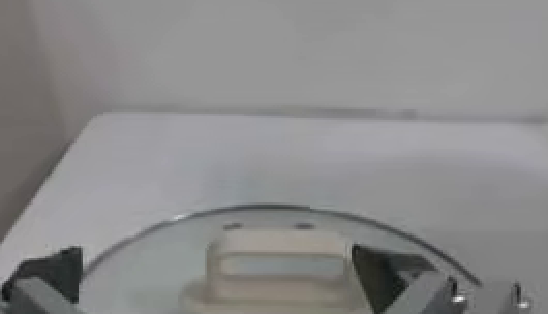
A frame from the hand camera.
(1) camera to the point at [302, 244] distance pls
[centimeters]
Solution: About 39.5 cm
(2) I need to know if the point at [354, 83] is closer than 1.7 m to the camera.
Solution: Yes
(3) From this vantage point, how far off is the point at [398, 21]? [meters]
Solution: About 0.680 m
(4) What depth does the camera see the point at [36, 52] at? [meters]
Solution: About 0.714 m
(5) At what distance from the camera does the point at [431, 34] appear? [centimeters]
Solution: About 68.4 cm
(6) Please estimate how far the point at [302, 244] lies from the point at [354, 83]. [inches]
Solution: About 13.6 in
